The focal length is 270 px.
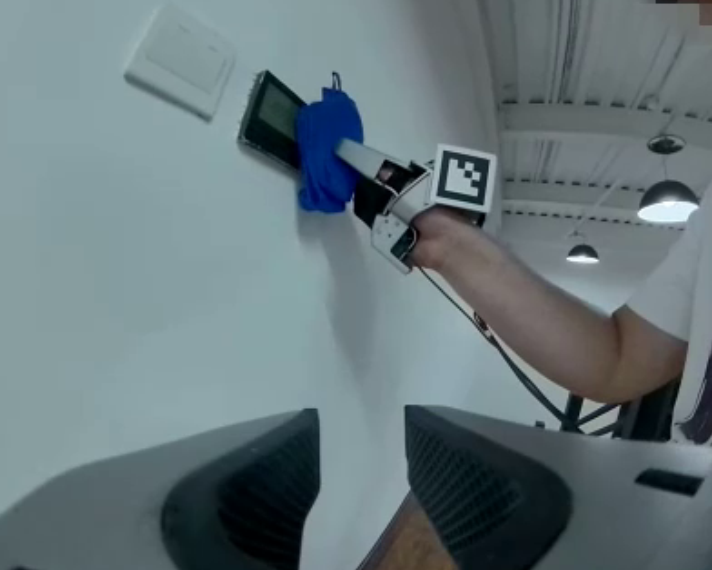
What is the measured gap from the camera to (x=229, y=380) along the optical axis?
0.941ft

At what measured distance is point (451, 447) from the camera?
2.78 inches

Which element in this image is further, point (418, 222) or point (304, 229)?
point (304, 229)

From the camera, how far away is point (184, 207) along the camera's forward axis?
0.721 feet

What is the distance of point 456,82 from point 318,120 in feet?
3.683

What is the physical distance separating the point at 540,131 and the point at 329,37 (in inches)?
103.90

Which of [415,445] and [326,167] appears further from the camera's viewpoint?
[326,167]

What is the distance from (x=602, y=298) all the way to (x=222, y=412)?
18.276ft

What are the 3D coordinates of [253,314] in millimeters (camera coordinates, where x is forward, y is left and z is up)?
(307, 119, -35)

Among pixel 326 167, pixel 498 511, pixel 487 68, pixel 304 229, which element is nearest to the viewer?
pixel 498 511

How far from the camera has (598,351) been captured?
237 mm

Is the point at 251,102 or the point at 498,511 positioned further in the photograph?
the point at 251,102

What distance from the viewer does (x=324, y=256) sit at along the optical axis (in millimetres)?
408

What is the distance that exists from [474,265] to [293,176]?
24.4 centimetres

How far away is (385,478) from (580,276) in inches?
195.75

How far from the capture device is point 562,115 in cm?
187.2

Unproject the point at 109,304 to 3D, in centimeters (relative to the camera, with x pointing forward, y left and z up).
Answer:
(17.5, 19.5, -1.7)

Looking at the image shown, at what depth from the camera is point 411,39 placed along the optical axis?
56.9 centimetres

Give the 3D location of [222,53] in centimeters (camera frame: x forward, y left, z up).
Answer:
(20.1, 13.1, 22.5)

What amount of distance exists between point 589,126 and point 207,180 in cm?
297.7

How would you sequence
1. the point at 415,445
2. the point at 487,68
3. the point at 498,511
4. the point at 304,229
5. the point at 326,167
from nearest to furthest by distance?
the point at 498,511 → the point at 415,445 → the point at 326,167 → the point at 304,229 → the point at 487,68

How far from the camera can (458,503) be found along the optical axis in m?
0.067

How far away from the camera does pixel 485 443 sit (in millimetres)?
63
